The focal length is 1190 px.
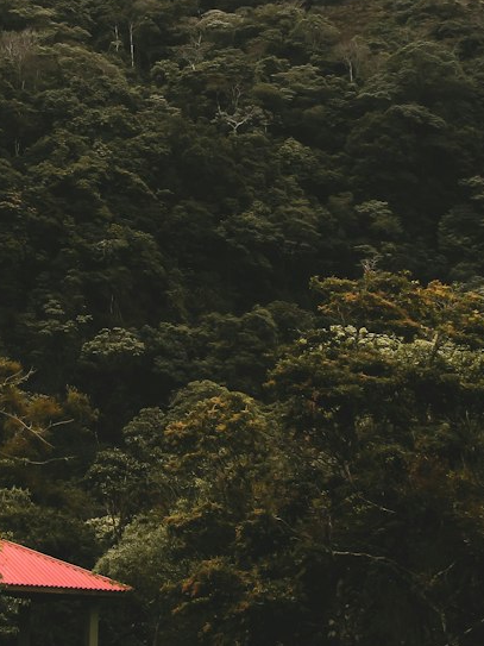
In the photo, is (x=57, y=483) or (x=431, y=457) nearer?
(x=431, y=457)

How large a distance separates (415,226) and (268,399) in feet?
59.7

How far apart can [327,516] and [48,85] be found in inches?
1634

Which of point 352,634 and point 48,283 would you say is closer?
point 352,634

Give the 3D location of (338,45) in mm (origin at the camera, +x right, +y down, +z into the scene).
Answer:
(5223, -15163, 65585)

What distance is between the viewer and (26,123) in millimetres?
53412

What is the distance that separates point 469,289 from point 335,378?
90.8ft

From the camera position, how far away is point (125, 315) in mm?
47354

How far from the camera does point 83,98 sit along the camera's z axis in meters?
56.6

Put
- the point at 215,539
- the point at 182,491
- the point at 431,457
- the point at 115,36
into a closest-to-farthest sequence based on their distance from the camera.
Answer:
the point at 431,457
the point at 215,539
the point at 182,491
the point at 115,36

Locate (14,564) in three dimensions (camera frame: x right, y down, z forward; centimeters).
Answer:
(-497, 527, 2601)

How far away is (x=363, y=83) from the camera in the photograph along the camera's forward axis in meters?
62.2

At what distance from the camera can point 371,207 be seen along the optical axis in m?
54.0

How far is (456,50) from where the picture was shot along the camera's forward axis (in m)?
61.5

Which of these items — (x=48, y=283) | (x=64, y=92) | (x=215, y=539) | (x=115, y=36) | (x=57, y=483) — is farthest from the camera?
(x=115, y=36)

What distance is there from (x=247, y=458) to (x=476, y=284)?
87.8 ft

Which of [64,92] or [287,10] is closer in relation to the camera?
[64,92]

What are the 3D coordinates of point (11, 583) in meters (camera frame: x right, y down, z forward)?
(-4.65, 5.24, 23.98)

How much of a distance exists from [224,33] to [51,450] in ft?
117

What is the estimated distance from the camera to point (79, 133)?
53337 mm

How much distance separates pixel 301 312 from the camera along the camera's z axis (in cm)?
4795

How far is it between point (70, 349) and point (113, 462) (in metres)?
8.40

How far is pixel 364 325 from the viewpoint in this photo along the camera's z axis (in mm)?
27377
